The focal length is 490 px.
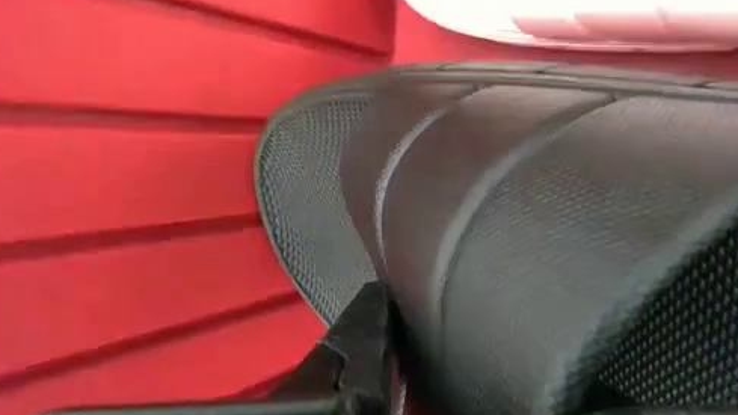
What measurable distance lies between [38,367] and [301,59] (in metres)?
0.117

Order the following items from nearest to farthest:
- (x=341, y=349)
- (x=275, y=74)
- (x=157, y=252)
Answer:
(x=341, y=349)
(x=157, y=252)
(x=275, y=74)

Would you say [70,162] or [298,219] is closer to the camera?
[70,162]

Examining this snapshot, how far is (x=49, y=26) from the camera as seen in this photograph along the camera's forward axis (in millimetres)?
112

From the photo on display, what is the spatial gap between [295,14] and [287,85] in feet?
0.076

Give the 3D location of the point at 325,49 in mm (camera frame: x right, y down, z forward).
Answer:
(-15, -56, 173)

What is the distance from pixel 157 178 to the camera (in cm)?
13.5

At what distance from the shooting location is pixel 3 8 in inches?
4.17

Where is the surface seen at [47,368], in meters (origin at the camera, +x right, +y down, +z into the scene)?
(-0.079, 0.040, 0.119)

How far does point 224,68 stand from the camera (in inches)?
5.71

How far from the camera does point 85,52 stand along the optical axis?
118 millimetres

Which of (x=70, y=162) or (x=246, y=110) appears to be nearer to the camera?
(x=70, y=162)

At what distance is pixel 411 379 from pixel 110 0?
11.4 centimetres

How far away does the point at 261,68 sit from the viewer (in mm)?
155

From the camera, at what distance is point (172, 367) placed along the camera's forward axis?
144mm

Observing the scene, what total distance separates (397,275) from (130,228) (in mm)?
79

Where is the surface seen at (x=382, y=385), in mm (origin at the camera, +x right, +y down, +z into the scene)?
(2, 23, 64)

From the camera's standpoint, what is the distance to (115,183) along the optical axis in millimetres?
127

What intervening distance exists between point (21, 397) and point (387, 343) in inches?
3.85

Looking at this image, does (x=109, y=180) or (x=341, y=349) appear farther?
(x=109, y=180)

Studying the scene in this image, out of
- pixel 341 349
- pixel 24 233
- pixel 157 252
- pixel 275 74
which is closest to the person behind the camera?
pixel 341 349

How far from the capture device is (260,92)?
0.509 ft

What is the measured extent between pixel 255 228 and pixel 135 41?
6.5cm
